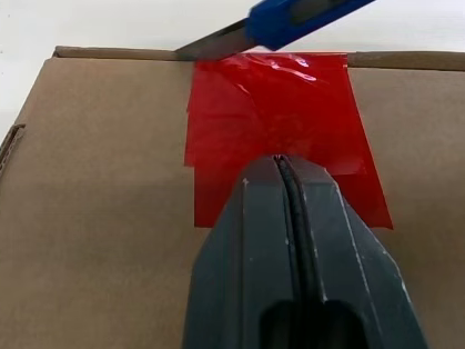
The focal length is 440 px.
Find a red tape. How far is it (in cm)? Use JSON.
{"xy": [255, 103], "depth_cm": 12.5}
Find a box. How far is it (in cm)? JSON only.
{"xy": [56, 306], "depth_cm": 8.7}
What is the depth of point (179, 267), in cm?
9.3
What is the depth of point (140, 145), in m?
0.116
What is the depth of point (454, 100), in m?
0.125
